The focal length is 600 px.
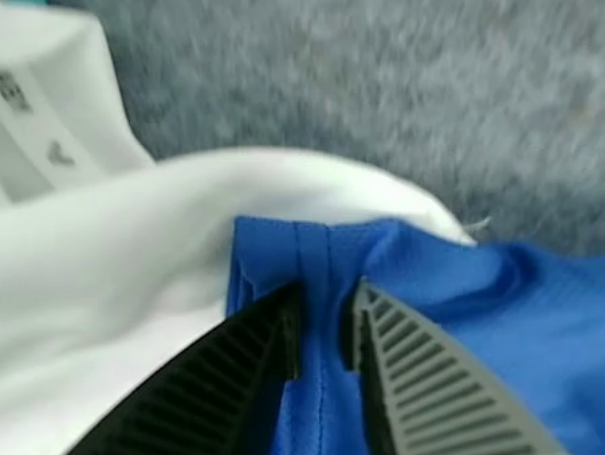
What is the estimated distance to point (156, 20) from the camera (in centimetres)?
12.8

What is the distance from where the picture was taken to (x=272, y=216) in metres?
0.13

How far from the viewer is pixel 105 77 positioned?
12.2 centimetres

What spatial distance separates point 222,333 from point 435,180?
0.06 m

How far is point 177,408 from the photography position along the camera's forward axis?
92 mm

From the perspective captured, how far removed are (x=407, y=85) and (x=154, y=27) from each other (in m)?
0.05

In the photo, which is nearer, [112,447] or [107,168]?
[112,447]

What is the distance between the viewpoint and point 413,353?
0.10 m

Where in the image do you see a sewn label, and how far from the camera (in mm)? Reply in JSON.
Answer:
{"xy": [27, 116], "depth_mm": 116}

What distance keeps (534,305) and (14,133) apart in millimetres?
108

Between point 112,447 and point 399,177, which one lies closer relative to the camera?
point 112,447

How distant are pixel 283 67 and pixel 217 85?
15mm

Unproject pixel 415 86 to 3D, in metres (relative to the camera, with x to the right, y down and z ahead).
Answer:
(0.024, -0.030, 0.127)

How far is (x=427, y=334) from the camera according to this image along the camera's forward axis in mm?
104

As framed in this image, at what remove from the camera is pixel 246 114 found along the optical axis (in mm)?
132

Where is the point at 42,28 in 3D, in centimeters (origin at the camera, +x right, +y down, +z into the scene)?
(-4.8, -3.7, 11.5)

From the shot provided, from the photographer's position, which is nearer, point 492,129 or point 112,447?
point 112,447

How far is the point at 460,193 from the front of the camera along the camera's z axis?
133mm
